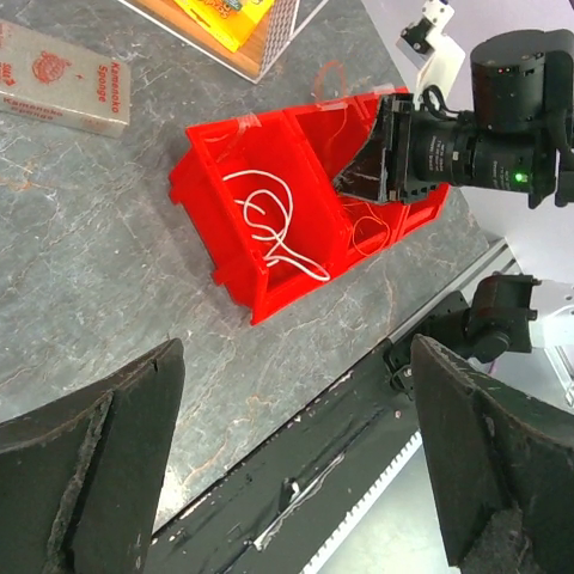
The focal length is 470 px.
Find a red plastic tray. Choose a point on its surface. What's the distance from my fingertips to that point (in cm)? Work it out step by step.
Where the fingertips would meet: at (295, 349), depth ~ 14.9 cm
Red plastic tray: at (304, 144), depth ~ 47.3 cm
Forward = object depth - fingertip depth = 47.3 - 14.9 = 32.4 cm
Right of the fingertips ~ 0.4 cm
Down from the fingertips ~ -16.5 cm
Distance = sqrt(forward**2 + right**2 + down**2) = sqrt(32.4**2 + 0.4**2 + (-16.5)**2) = 36.4 cm
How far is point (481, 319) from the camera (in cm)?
52.1
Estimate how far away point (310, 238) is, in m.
0.498
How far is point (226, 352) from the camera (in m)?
0.447
